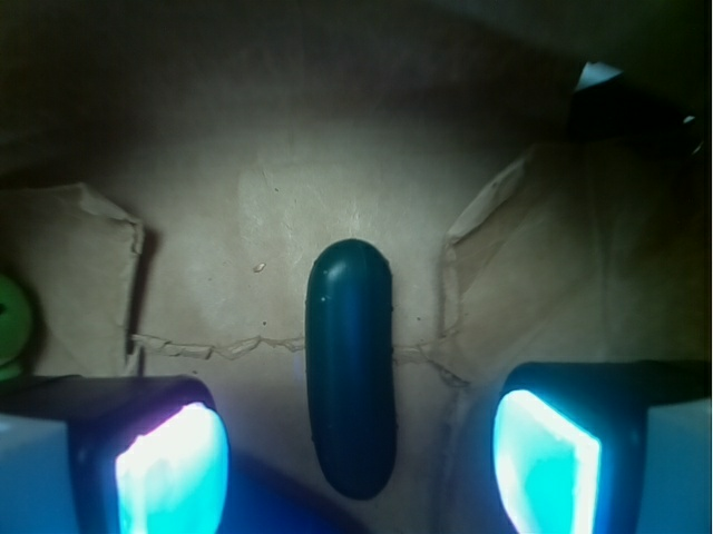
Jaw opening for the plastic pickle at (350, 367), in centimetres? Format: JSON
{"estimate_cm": 2.5}
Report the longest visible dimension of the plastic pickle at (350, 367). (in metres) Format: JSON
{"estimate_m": 0.073}
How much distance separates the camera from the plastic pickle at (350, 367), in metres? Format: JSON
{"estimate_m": 0.101}
